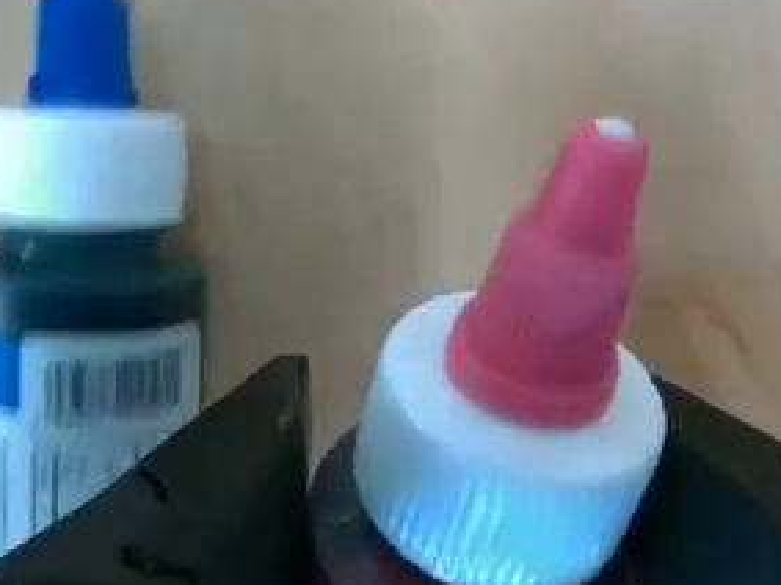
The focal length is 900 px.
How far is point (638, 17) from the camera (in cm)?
12.7
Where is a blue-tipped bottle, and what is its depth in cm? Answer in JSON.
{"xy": [75, 296], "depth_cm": 11.0}
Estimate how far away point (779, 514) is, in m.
0.069
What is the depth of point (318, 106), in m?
0.134
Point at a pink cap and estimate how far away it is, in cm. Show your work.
Pixel: (539, 321)
Edge pixels: (494, 258), (633, 282)
Size in pixels = √((633 − 494)² + (282 − 258)²) = 141 px
Physical size ≈ 1.2 cm
Distance = focal length × physical size ÷ size in pixels = 900 × 1.2 ÷ 141 = 7.7 cm
